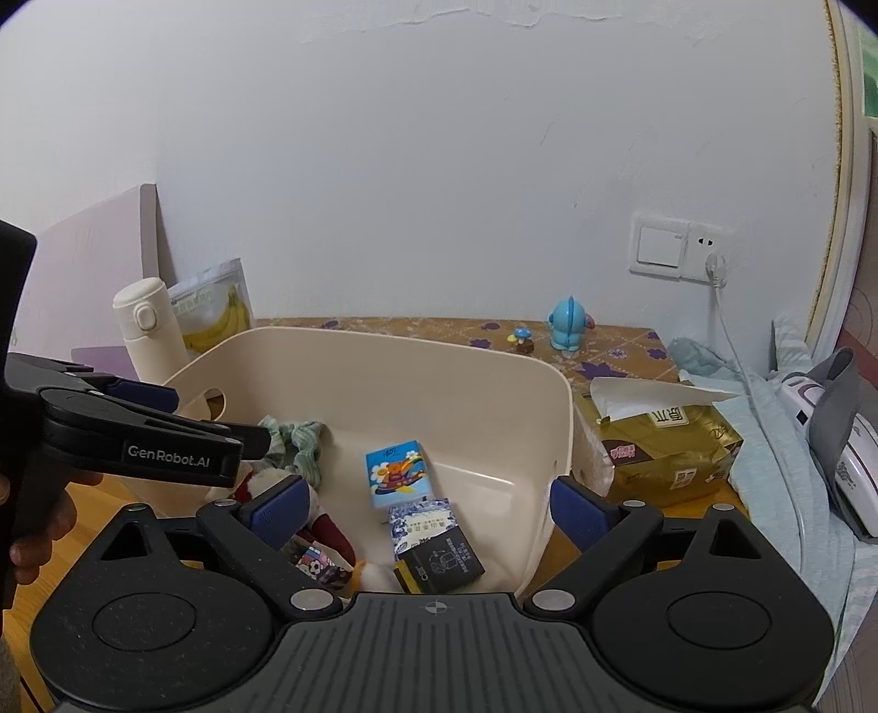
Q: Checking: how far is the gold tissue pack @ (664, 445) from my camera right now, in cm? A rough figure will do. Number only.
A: 27
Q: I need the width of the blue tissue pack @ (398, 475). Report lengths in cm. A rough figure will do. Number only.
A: 5
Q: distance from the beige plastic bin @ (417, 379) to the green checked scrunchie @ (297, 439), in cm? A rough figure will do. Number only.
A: 12
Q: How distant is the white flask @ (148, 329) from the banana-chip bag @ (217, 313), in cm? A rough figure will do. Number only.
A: 12
